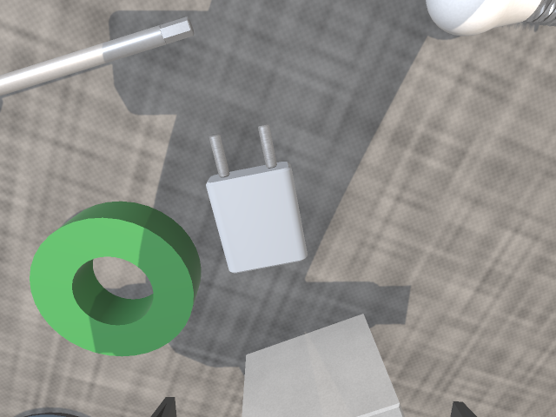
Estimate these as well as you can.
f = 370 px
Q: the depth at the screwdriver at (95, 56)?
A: 5.0 in
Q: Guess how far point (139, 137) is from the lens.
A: 5.8 in
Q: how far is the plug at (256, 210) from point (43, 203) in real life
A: 3.6 in
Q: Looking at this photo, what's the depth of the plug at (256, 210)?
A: 5.7 in
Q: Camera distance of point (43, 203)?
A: 6.1 in
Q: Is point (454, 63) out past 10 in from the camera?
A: Nope
